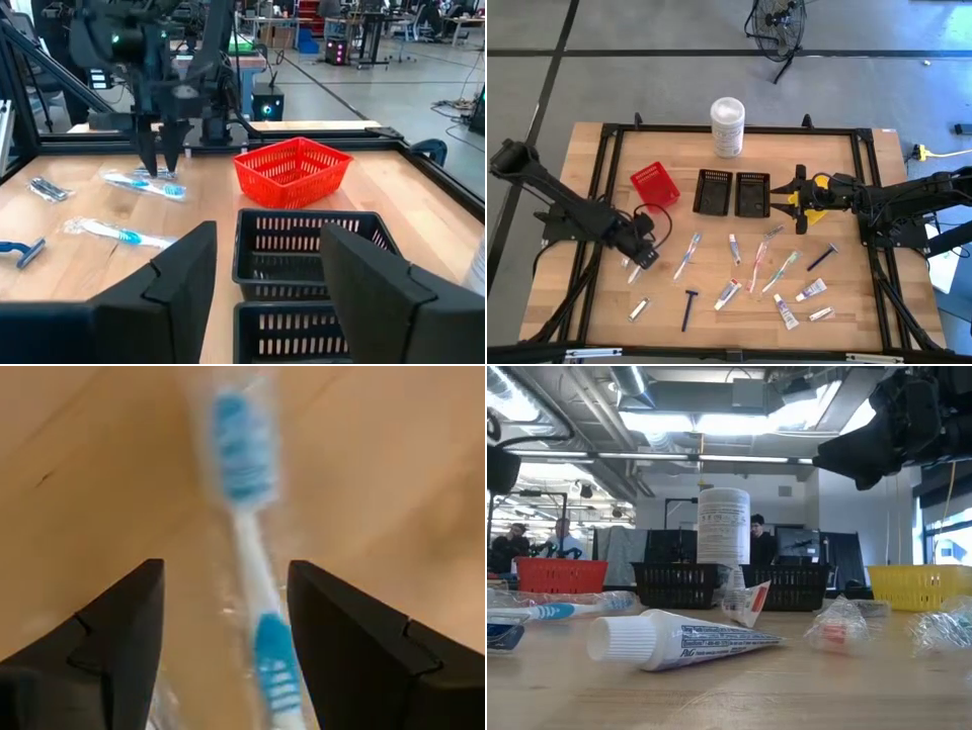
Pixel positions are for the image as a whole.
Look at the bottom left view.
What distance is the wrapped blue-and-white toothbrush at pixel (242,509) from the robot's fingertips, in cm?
approx. 3.2cm
